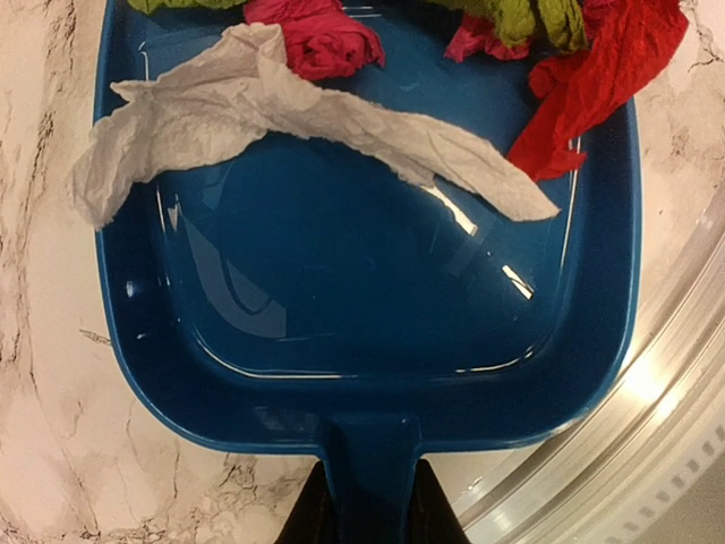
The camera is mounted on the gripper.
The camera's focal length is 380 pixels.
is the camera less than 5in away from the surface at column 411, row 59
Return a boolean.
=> True
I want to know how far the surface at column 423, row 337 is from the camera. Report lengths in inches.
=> ~3.7in
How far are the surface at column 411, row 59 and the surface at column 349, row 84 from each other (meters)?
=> ~0.015m
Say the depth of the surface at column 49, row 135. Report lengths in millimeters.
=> ~79mm
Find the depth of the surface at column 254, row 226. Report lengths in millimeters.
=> ~88mm
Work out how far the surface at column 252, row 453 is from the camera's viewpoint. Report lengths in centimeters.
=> ~7.3cm
